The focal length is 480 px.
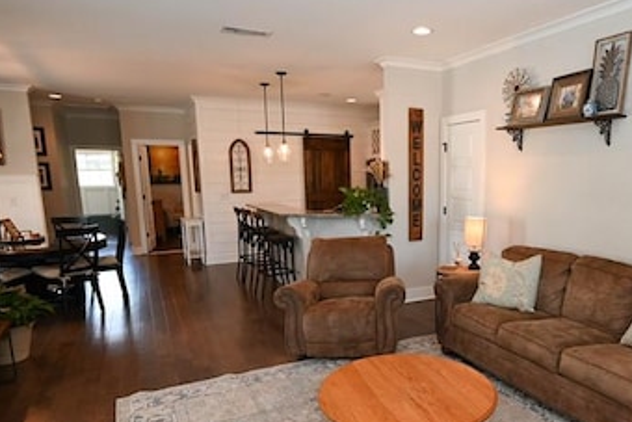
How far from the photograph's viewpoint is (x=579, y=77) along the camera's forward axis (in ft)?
11.3

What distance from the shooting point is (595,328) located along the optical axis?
286 cm

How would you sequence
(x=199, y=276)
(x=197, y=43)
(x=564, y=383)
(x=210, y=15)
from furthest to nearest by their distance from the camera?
1. (x=199, y=276)
2. (x=197, y=43)
3. (x=210, y=15)
4. (x=564, y=383)

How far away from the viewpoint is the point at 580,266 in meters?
3.19

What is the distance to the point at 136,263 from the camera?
8418 millimetres

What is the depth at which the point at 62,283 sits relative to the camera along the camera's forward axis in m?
5.66

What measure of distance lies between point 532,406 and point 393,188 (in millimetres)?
2865

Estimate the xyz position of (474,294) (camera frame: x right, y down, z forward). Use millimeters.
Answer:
(1277, 669, 3567)

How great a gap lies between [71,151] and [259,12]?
23.5 feet

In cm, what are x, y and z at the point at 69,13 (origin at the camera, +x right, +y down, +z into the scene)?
(-169, -138, 392)

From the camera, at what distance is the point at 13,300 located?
4070mm

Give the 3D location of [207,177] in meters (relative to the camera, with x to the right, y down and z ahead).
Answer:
(-1.60, -0.48, 7.96)

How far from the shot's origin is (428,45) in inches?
174

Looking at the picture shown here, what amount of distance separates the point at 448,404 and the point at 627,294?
1.62 meters

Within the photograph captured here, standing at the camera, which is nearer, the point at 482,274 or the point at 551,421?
the point at 551,421

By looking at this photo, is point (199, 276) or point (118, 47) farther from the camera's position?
point (199, 276)

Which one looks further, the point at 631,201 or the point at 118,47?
the point at 118,47

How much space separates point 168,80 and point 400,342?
4444 mm

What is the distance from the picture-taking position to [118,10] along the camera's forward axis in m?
3.79

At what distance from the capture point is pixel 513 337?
9.36 feet

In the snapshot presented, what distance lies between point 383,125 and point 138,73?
115 inches

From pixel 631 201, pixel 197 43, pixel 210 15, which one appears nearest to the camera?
pixel 631 201

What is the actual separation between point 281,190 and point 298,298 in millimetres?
4782
